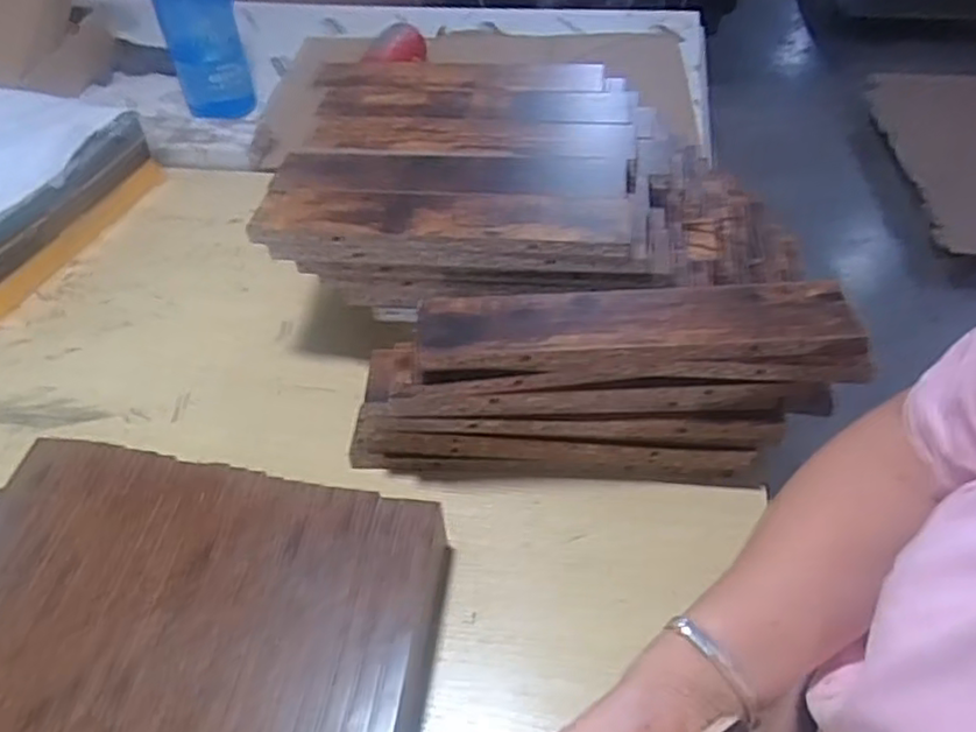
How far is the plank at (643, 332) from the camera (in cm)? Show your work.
Opposite edges: (418, 329), (864, 329)
Real size ≈ 32.7 cm
Size in the image = 864 − 418 = 446 px
Focal length ≈ 760 px
Distance = focal length × real size ÷ size in the image = 760 × 32.7 ÷ 446 = 55.7 cm
